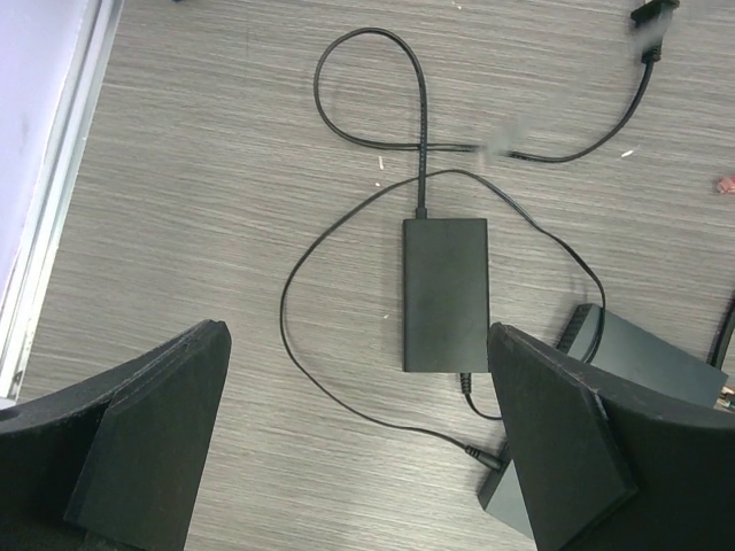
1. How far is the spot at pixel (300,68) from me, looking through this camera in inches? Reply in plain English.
That's 14.2 inches.
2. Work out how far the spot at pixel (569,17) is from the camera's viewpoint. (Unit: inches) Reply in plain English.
Approximately 13.9 inches.
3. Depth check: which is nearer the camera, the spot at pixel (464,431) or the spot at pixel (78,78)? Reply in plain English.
Should be the spot at pixel (464,431).
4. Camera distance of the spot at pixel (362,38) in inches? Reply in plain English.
Roughly 14.2 inches from the viewpoint.
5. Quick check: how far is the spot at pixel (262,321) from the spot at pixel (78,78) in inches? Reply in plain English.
About 10.3 inches apart.
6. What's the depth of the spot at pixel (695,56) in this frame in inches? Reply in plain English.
Around 13.6 inches.
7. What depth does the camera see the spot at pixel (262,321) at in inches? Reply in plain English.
About 13.4 inches.
